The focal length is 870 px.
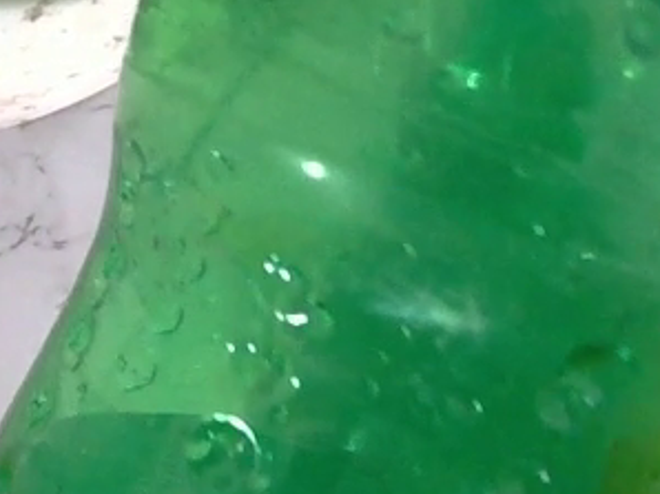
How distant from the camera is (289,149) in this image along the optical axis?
62mm

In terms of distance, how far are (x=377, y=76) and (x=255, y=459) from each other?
0.03 metres

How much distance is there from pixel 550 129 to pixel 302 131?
18 mm

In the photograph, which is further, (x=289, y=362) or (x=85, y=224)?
(x=85, y=224)

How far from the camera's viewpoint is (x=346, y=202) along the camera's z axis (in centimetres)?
6.2

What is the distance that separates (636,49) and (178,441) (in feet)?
0.14

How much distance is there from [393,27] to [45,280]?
0.10 metres

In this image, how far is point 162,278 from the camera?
0.07m

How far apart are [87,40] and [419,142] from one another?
0.215 feet

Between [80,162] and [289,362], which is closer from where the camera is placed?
[289,362]

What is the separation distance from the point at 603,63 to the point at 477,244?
0.02 metres

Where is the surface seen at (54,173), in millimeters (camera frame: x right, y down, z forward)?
(-45, -12, 139)

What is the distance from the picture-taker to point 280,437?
0.06m

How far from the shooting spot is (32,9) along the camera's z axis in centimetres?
9.7

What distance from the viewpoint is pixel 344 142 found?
0.06 meters

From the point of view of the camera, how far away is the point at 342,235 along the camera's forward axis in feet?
0.20

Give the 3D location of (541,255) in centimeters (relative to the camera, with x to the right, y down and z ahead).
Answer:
(1.5, 0.0, 6.3)

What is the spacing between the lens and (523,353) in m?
0.06

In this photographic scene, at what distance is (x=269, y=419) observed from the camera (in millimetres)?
62

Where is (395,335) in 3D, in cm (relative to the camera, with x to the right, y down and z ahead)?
(0.4, 0.6, 6.2)

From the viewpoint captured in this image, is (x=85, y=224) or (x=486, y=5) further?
(x=85, y=224)
